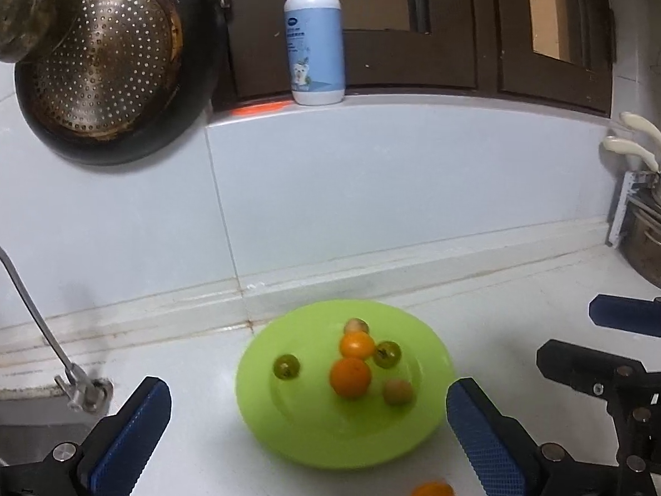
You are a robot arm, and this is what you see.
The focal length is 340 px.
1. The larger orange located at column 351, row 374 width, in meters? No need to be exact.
Roughly 0.04 meters.
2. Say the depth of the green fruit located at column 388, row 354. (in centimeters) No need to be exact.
It's 34 centimeters away.
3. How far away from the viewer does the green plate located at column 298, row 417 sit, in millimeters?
It's 309 millimeters away.
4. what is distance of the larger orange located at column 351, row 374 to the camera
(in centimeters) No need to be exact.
It's 31 centimeters away.
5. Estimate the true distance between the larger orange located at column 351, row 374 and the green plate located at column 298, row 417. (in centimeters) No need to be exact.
approx 7 centimeters
